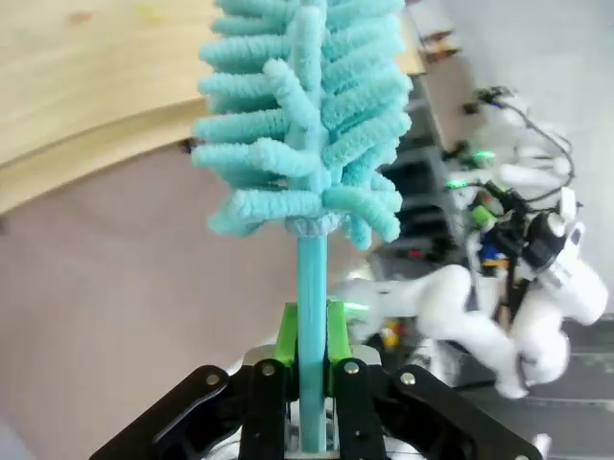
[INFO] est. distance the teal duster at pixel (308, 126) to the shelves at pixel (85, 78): 0.249 m
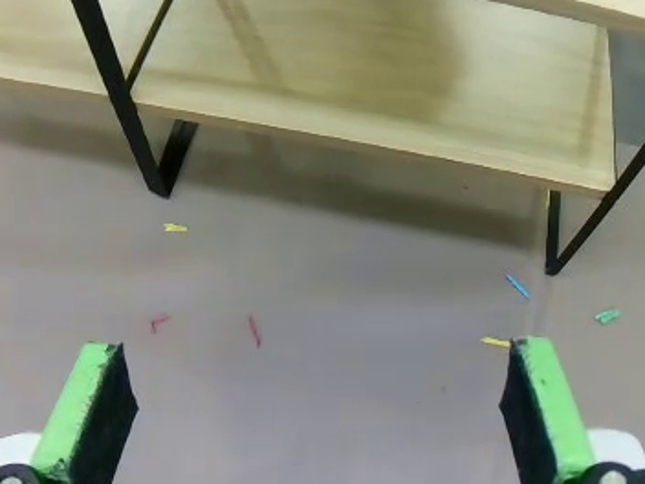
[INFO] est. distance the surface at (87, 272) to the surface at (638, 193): 0.583 m
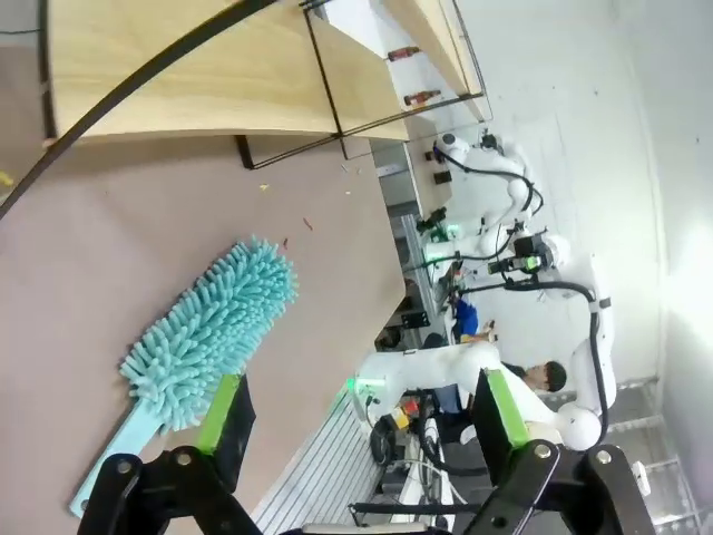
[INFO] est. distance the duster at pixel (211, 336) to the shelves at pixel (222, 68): 0.274 m
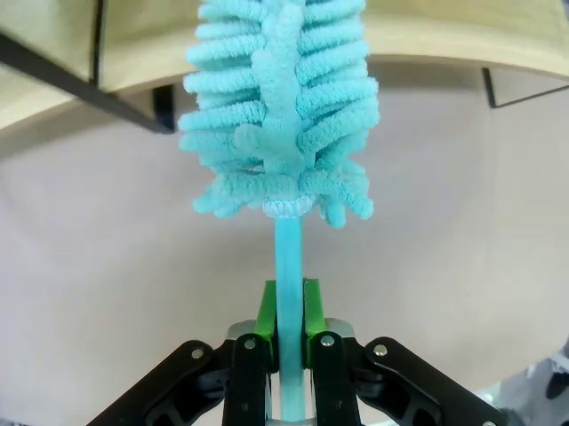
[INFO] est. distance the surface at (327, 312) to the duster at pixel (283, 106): 0.307 m
